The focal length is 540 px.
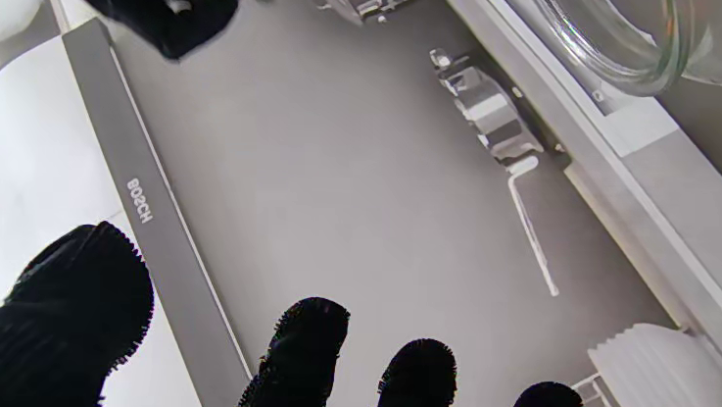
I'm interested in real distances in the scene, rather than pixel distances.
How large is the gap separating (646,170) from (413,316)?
0.240 metres

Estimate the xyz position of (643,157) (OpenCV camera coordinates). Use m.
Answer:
(0.247, -0.039, 0.486)

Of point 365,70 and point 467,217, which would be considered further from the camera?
point 365,70

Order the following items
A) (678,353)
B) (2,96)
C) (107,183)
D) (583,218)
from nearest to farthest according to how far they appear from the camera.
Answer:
(678,353) → (583,218) → (107,183) → (2,96)

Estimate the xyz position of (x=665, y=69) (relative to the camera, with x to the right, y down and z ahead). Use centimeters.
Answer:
(8.5, -3.7, 15.6)

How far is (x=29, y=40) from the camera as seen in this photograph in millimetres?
621

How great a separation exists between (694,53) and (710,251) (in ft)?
1.185

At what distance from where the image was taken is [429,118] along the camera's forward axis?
527mm

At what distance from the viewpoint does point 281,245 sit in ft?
1.633

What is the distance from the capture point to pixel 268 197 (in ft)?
1.703

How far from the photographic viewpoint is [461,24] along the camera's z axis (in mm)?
562

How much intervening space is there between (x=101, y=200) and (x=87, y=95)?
127mm

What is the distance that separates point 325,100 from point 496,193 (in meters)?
0.194

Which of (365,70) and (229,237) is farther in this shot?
(365,70)

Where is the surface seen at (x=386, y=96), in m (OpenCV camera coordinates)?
(0.024, -0.105, 0.542)

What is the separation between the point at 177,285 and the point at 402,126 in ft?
0.863

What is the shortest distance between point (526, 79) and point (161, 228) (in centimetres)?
38.1

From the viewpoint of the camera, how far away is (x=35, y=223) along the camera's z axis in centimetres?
55.2

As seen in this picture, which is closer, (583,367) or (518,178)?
(583,367)

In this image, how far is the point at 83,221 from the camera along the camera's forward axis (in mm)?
533

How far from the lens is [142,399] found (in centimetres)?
46.2

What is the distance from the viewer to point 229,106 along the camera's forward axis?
0.565 metres

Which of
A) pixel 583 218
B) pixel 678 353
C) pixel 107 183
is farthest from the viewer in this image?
pixel 107 183
